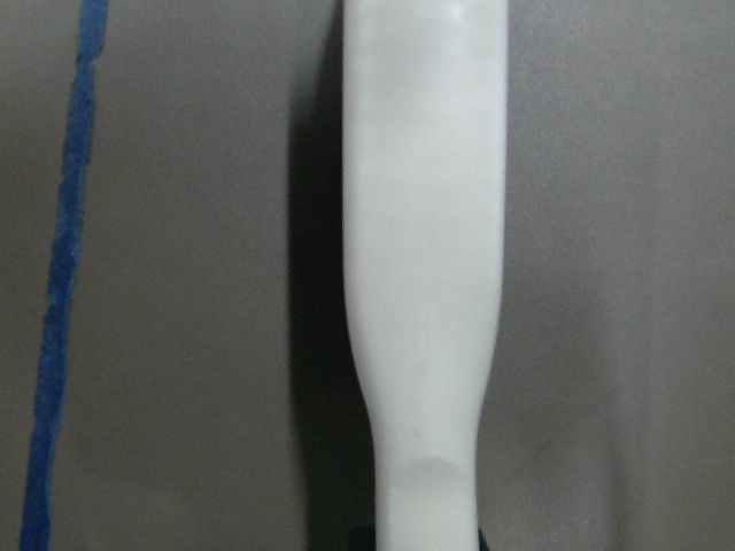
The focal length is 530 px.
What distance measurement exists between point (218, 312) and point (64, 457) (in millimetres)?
71

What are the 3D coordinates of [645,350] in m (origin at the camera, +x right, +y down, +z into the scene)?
(0.096, 0.027, 0.184)

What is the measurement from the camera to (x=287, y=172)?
7.31 inches

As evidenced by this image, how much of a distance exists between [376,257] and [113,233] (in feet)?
0.368

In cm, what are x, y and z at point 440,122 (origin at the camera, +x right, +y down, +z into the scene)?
(1.6, -3.4, 12.0)

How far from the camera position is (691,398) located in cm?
18.3

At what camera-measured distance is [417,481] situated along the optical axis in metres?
0.115

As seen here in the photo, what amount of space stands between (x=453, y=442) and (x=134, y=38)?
0.173 meters

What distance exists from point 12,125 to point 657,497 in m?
0.258

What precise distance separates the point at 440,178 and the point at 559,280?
0.283 ft

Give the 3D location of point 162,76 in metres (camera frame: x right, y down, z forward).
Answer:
(-0.073, -0.070, 0.187)

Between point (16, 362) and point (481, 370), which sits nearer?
point (481, 370)

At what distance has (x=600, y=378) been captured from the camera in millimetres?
183

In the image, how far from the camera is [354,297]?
0.121 meters

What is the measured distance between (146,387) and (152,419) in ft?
0.036

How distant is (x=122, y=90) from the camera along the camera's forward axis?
0.187 meters

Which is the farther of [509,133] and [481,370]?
[509,133]

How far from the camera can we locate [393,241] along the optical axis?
118 millimetres

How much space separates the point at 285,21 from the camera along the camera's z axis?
189mm

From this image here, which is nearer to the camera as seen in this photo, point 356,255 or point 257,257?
point 356,255

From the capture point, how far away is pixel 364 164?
12.0 cm
